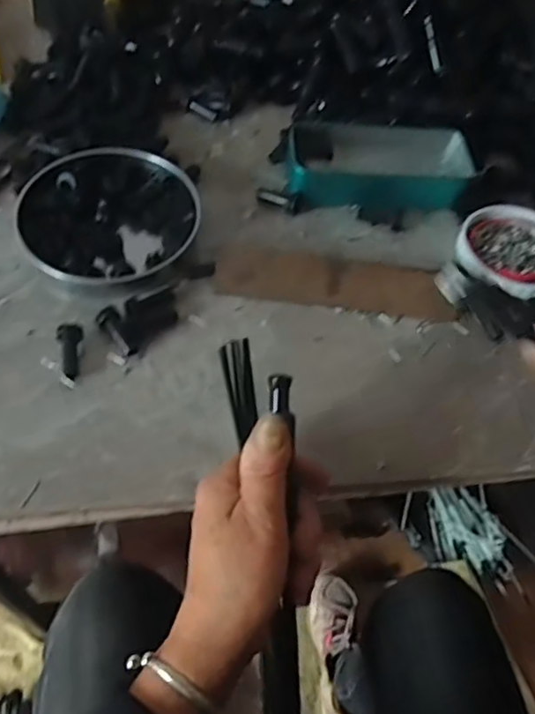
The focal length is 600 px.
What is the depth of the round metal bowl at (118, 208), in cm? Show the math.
Edge pixels: (14, 217), (201, 217)
Actual span ≈ 14.7 cm
Span in pixels = 201 - 14 = 187 px
Distance from the camera = focal length × actual span / span in pixels = 600 × 14.7 / 187 = 47.2 cm
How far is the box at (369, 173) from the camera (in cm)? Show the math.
Edge pixels: (285, 163), (476, 174)
Actual span ≈ 16.3 cm
Span in pixels = √((476 - 285)² + (174 - 163)²) = 191 px
Distance from the camera = focal length × actual span / span in pixels = 600 × 16.3 / 191 = 51.2 cm
